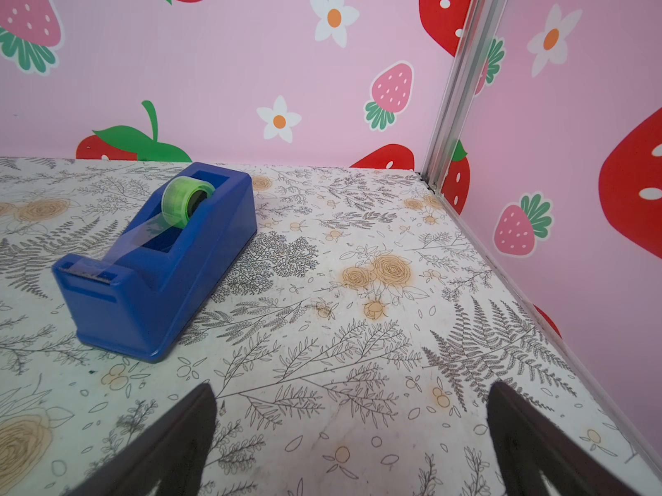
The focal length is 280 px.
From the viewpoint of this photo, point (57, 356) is 7.9 in away.
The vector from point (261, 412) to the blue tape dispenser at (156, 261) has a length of 4.6 in.
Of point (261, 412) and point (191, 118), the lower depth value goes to point (261, 412).
